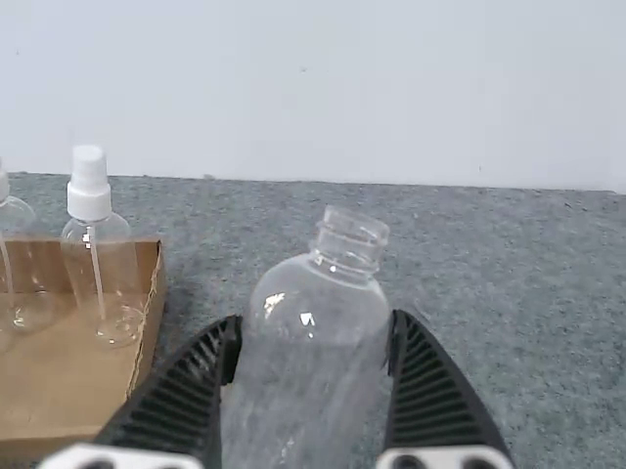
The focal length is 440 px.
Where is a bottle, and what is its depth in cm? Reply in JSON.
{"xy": [96, 239], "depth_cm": 27.3}
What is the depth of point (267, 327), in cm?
12.2
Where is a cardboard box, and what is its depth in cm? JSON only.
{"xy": [64, 385], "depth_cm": 29.3}
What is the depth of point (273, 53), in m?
0.44
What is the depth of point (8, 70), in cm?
42.3
